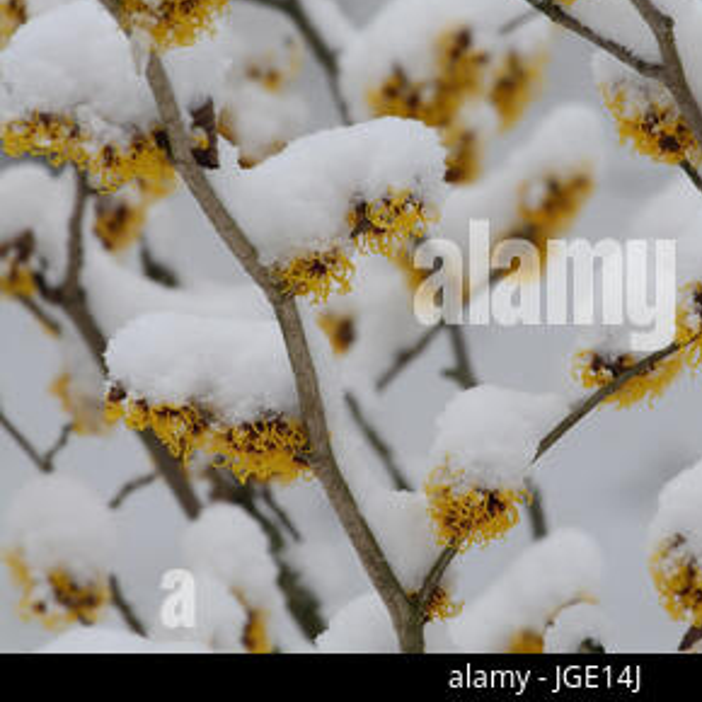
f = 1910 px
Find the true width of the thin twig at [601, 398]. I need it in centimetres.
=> Roughly 0.3 centimetres.
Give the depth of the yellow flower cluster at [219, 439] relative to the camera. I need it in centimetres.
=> Roughly 48.6 centimetres.
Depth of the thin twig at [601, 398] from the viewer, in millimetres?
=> Roughly 503 millimetres.
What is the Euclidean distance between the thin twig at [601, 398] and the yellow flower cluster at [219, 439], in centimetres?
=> Roughly 10.0 centimetres.
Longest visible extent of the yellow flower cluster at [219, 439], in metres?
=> Roughly 0.052 metres.
